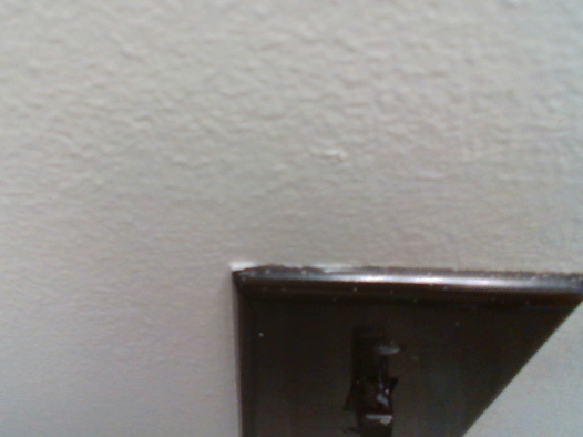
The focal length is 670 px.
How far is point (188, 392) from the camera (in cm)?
19.7
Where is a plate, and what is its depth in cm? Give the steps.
Pixel: (318, 362)
Edge pixels: (238, 355), (525, 364)
Apparent span = √((525 - 238)² + (364 - 355)²) = 287 px
True span ≈ 6.7 cm
Depth = focal length · true span / apparent span = 670 · 6.7 / 287 = 15.6 cm
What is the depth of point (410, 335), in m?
0.15
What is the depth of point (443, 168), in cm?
10.6
